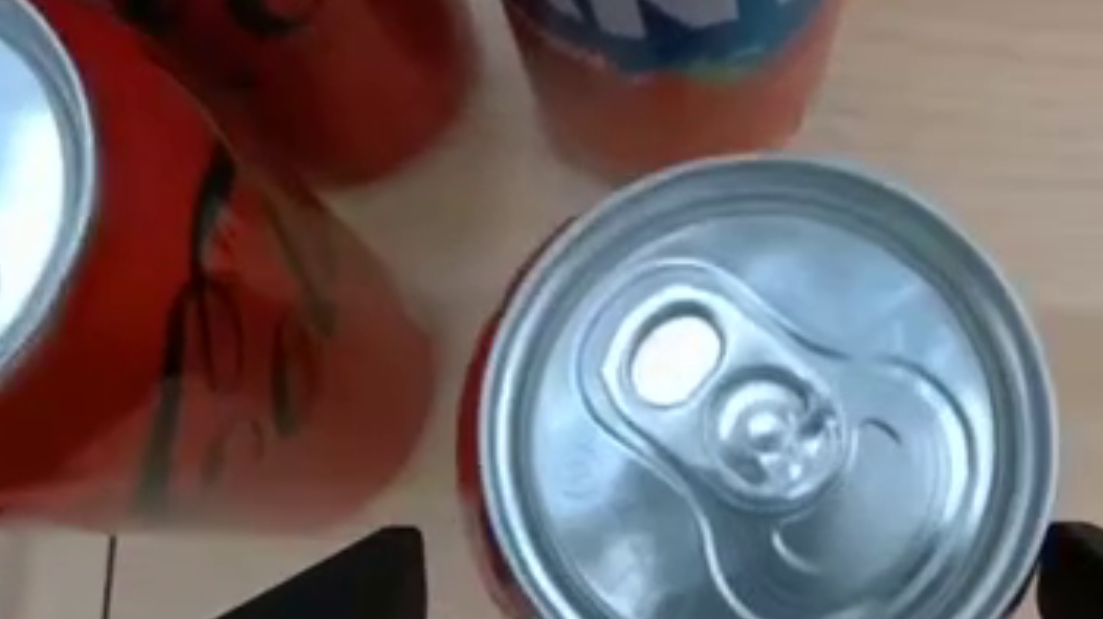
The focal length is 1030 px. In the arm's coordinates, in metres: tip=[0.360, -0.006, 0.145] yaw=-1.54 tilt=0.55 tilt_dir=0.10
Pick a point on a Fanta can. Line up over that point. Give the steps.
Fanta can: at (758, 444)
Spot straight below the gripper: (746, 560)
Error right in the picture: about 0.000 m
Error up in the picture: about 0.010 m
Picture right, in the arm's axes = (cos(yaw), sin(yaw)) = (cos(-1.54), sin(-1.54)) = (0.031, -1.000)
Picture up, in the arm's axes = (-sin(yaw), cos(yaw)) = (1.000, 0.031)
Move = error right * picture right + error up * picture up = 0.000 * (0.031, -1.000) + 0.010 * (1.000, 0.031) = (0.010, 0.000) m
Goal = tip + move = (0.360, -0.006) + (0.010, 0.000) = (0.370, -0.006) m
Length of the move = sqrt(0.010^2 + 0.000^2) = 0.010 m
Lined up before moving (within 0.02 m)? 0.010 < 0.02, so yes
